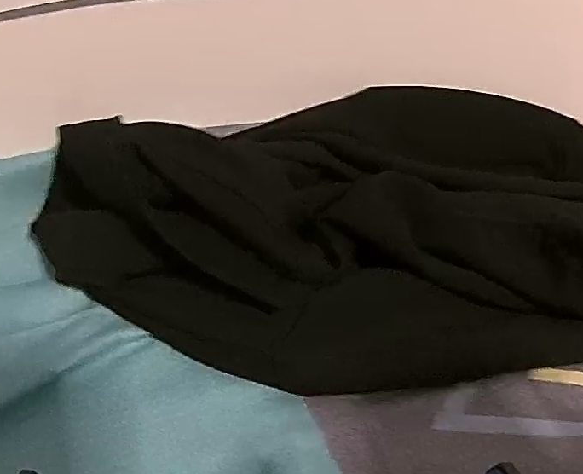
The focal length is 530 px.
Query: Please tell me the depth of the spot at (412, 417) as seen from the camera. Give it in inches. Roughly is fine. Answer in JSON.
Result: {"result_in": 9}
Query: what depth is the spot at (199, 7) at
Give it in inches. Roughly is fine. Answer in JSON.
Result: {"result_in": 12}
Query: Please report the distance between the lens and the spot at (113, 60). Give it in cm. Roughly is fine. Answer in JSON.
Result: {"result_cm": 29}
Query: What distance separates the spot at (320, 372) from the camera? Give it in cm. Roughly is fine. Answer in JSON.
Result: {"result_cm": 24}
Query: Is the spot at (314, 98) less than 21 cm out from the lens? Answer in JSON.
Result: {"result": false}
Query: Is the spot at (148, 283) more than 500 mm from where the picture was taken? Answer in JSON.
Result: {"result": false}
